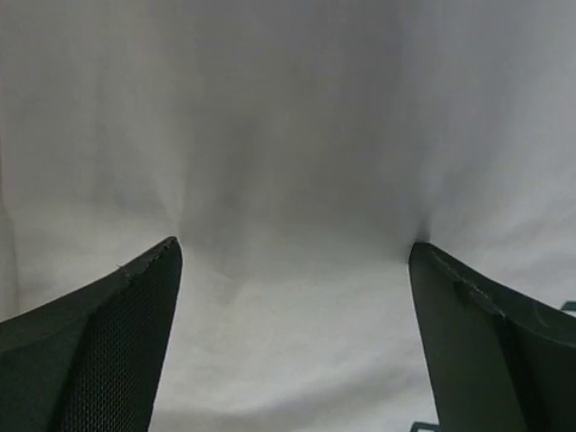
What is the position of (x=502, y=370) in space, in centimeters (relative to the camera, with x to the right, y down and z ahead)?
(3.8, 2.7, 8.3)

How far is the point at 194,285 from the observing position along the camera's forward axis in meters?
0.17

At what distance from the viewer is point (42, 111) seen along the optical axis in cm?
13.0

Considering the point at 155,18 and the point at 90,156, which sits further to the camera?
the point at 90,156

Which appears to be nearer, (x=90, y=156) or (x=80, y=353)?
(x=80, y=353)

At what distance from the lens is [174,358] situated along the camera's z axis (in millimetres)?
197

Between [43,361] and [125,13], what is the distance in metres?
0.08

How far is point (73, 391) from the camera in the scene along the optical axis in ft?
0.27

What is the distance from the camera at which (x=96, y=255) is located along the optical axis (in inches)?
6.41

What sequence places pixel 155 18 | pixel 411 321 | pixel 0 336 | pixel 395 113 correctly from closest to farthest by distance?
pixel 0 336
pixel 155 18
pixel 395 113
pixel 411 321

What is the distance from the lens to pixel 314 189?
0.496ft

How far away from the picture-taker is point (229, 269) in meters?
0.17

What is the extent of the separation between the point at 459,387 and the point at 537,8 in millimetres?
99

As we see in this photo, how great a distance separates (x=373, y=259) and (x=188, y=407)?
0.12 m

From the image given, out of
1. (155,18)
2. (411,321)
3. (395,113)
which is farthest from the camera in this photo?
(411,321)

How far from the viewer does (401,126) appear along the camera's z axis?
139mm

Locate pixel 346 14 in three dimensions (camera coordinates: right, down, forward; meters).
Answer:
(0.015, -0.052, 0.118)

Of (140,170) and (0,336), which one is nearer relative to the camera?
(0,336)

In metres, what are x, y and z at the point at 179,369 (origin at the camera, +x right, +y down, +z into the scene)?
(-0.045, 0.064, 0.202)

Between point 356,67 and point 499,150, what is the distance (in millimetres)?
57

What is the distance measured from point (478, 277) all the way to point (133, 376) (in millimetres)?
83

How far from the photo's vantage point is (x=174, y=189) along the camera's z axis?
14.8 cm
